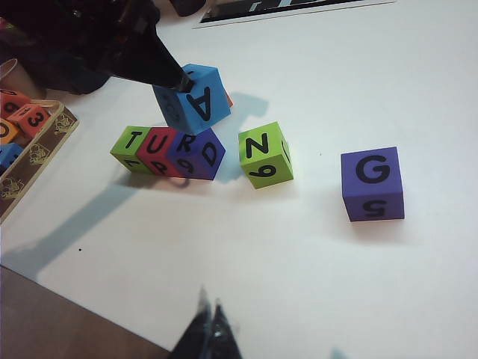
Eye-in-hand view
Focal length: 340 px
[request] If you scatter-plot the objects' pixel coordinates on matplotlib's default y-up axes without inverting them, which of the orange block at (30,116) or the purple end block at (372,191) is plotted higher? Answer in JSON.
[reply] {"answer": "the purple end block"}
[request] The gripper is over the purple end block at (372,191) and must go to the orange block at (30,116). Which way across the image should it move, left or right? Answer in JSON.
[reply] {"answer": "left"}
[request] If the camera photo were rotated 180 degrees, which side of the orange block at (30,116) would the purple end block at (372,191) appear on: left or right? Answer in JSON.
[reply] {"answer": "left"}
